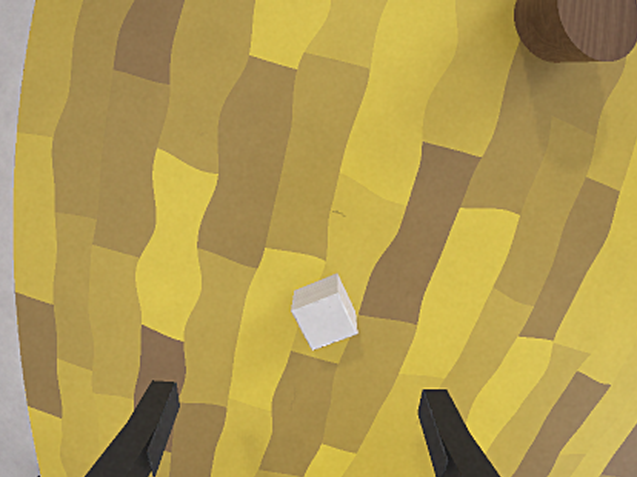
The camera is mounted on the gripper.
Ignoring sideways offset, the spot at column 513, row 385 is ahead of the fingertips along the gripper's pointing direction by 6.3 cm.
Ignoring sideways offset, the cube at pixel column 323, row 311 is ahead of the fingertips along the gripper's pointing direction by 4.4 cm.
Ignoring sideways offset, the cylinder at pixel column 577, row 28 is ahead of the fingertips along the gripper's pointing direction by 1.9 cm.
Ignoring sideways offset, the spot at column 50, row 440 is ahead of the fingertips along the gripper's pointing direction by 7.6 cm.
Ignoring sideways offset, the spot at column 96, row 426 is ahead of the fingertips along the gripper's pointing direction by 7.4 cm.
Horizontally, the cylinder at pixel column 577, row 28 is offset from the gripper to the right.
